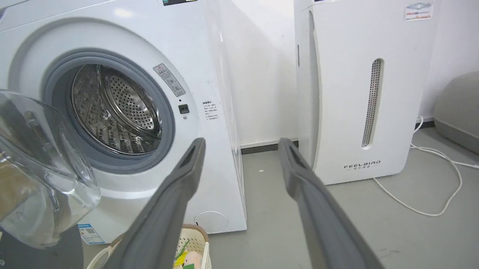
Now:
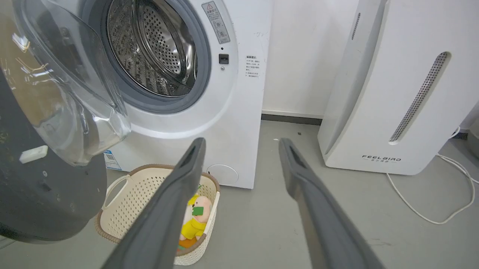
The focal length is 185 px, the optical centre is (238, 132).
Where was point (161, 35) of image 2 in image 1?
[130, 97]
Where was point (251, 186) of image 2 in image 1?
[244, 226]
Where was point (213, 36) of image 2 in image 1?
[170, 91]
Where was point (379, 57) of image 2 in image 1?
[324, 77]
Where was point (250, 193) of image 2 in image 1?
[245, 234]
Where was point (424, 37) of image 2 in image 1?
[354, 52]
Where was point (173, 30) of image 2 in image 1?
[140, 92]
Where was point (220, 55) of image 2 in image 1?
[179, 106]
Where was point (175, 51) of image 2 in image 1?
[145, 109]
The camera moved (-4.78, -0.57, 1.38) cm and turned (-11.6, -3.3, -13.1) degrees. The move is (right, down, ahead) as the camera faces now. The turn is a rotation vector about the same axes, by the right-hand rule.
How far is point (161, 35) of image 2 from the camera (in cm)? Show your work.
Same point in image 1: (130, 97)
Lens distortion: small
With the camera's turn undone = (130, 97) rotated by (11.6, 3.3, 13.1) degrees = (152, 34)
Parallax in x = 152 − 161 = -9 px, too small to triangulate
Estimated depth ≈ 74.6 cm
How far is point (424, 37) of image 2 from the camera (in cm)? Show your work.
Same point in image 1: (354, 52)
Lens distortion: too large to triangulate
Estimated depth ≈ 43.6 cm
